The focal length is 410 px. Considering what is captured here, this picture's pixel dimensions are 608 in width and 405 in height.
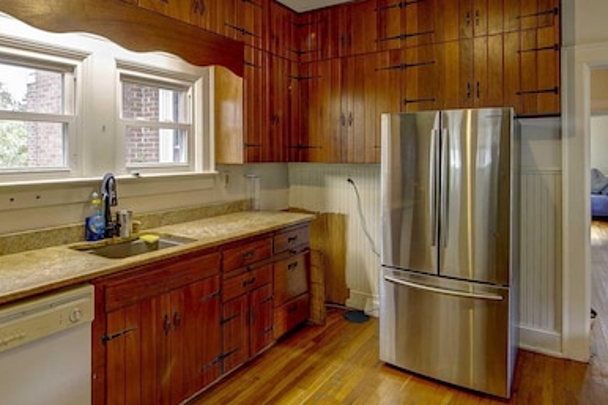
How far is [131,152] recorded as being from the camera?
2790mm

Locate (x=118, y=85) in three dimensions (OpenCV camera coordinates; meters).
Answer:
(-1.23, -0.77, 2.55)

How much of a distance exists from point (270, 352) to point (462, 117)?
7.03 feet

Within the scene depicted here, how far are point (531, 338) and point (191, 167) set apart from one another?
292 centimetres

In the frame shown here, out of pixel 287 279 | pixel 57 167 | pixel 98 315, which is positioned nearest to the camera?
pixel 98 315

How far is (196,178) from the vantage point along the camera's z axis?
126 inches

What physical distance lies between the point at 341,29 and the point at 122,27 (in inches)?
83.6

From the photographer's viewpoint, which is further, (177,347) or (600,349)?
(600,349)

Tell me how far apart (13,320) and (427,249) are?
237cm

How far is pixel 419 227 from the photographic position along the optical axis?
115 inches

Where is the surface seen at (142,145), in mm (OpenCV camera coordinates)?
(-1192, -419, 2881)

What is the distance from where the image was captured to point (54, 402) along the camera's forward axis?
1.73 m

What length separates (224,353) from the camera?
2688 mm

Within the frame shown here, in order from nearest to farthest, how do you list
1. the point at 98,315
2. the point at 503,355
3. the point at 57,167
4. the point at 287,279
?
the point at 98,315, the point at 57,167, the point at 503,355, the point at 287,279

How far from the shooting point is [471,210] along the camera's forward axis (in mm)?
2749

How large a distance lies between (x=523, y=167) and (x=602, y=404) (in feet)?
5.08

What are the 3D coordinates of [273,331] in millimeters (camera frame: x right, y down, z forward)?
(-252, 940, 3172)

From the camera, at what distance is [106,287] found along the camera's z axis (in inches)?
74.5

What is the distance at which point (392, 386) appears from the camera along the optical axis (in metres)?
2.89

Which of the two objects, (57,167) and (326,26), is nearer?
(57,167)

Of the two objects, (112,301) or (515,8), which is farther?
(515,8)

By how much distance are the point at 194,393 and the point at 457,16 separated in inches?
126

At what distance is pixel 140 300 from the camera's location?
207 cm
